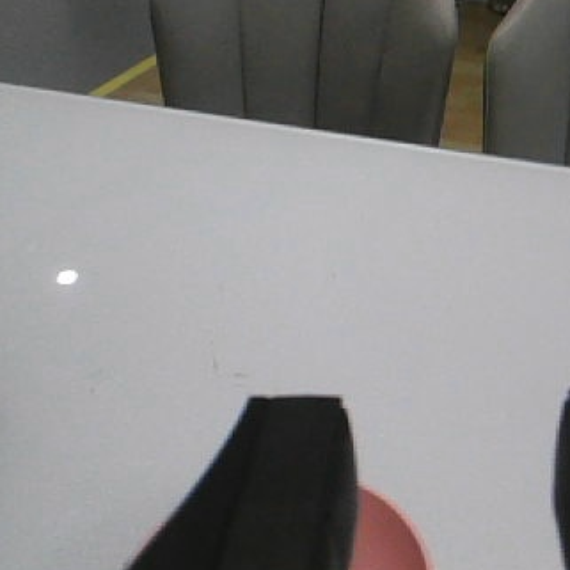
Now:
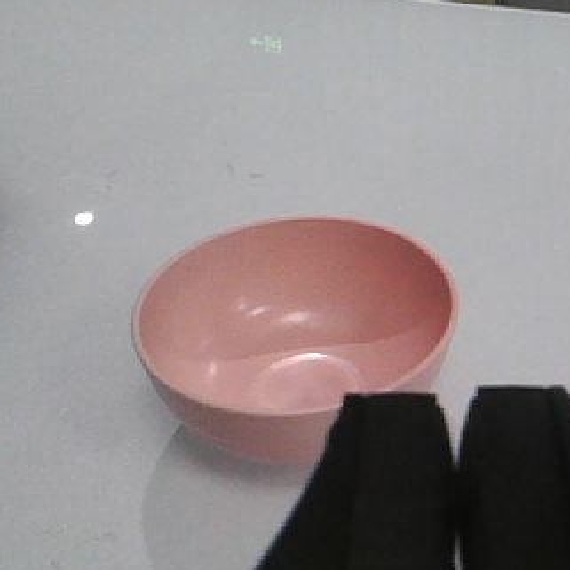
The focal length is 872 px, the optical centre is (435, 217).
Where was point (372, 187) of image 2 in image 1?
[354, 388]
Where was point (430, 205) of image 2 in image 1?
[411, 411]
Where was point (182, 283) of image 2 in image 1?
hidden
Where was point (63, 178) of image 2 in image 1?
[48, 377]
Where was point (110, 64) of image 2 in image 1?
[100, 228]
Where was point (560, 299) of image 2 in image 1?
[537, 536]
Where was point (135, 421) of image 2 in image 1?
out of view
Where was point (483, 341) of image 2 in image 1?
out of view
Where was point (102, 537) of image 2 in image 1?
out of view
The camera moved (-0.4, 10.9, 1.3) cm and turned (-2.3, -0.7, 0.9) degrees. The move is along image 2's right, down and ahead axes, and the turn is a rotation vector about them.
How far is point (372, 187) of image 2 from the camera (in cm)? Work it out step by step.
In image 1: (354, 388)
Lens distortion: small
Without the rotation = (354, 388) rotated by (2.3, 0.7, -0.9) degrees = (368, 353)
Parallax in y = 353 − 187 = 166 px
Pixels from centre = 353 − 217 = 136 px
Depth = (focal length × move down − pixels from centre × move ahead) / parallax = (872 × 10.9 − 136 × 1.3) / 166 = (9504.8 − 176.8) / 166 = 9328 / 166 = 56.2 cm
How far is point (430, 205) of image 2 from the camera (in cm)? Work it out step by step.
In image 1: (411, 411)
Lens distortion: small
Without the rotation = (411, 411) rotated by (2.3, 0.7, -0.9) degrees = (425, 375)
Parallax in y = 375 − 205 = 170 px
Pixels from centre = 375 − 217 = 158 px
Depth = (focal length × move down − pixels from centre × move ahead) / parallax = (872 × 10.9 − 158 × 1.3) / 170 = (9504.8 − 205.4) / 170 = 9299.4 / 170 = 54.7 cm
